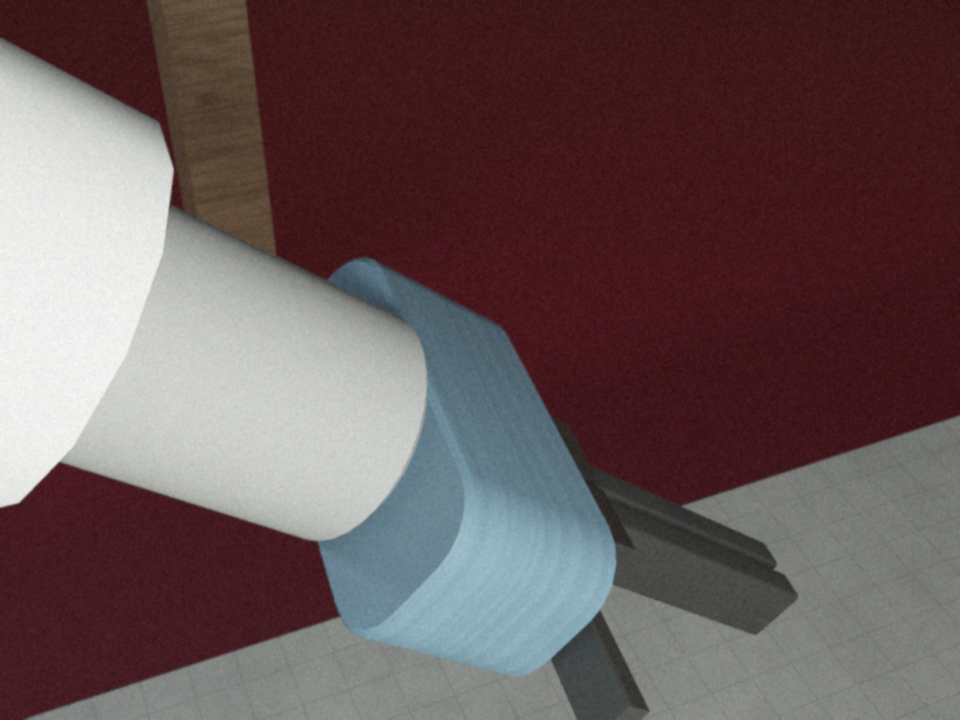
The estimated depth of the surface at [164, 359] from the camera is 7.8 inches.
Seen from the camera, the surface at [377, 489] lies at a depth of 9.1 inches.
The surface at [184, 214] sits 8.5 inches from the camera.
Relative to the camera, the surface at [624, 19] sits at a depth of 133.1 inches.
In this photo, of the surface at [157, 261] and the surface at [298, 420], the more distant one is the surface at [298, 420].
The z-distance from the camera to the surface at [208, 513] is 76.7 inches.
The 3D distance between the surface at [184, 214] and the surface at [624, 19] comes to 131.3 inches.
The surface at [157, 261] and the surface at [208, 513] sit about 71.9 inches from each other.
